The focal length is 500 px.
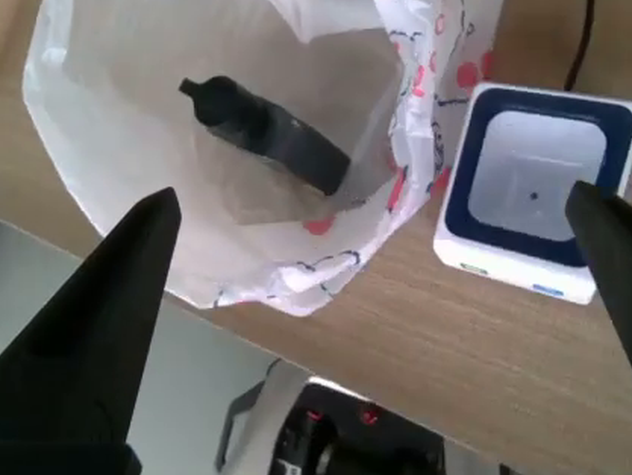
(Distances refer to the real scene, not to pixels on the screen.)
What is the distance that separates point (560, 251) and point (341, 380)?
17.9cm

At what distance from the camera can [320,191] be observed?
39.1cm

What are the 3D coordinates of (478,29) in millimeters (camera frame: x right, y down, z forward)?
(109, -140, 324)

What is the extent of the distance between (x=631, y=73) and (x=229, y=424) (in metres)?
1.08

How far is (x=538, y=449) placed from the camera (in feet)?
0.99

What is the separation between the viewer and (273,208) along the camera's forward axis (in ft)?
1.33

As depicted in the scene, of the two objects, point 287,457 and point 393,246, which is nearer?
point 393,246

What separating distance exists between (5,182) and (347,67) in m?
0.42

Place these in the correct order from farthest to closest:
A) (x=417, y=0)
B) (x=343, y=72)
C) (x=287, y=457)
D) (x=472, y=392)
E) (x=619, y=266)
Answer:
(x=287, y=457) → (x=343, y=72) → (x=472, y=392) → (x=417, y=0) → (x=619, y=266)

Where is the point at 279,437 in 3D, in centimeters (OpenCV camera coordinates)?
(-7.2, 40.6, 101.5)

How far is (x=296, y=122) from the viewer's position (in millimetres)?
308

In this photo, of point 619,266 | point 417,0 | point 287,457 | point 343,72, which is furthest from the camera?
point 287,457

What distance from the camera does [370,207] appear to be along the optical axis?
0.30 meters

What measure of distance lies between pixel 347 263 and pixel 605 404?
0.584 feet

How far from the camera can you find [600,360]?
0.971ft

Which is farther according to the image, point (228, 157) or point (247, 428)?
point (247, 428)

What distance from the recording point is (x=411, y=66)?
27.4 cm

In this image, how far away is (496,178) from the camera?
282 mm

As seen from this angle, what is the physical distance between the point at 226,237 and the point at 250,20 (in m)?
0.19

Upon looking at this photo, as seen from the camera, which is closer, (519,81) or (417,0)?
(417,0)

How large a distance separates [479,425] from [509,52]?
0.858 feet

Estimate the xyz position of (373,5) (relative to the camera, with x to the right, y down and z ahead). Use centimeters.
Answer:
(4.0, -15.8, 33.1)

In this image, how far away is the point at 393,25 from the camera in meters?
0.28
